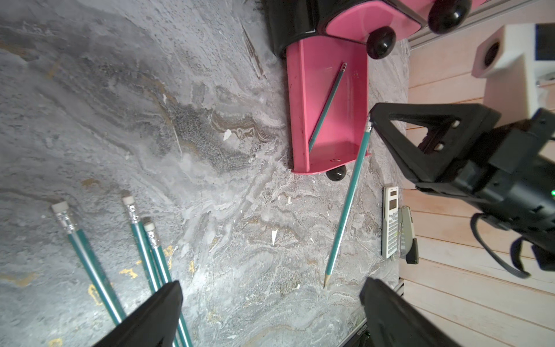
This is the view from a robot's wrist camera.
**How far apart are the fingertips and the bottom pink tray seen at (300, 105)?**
approx. 7.2 inches

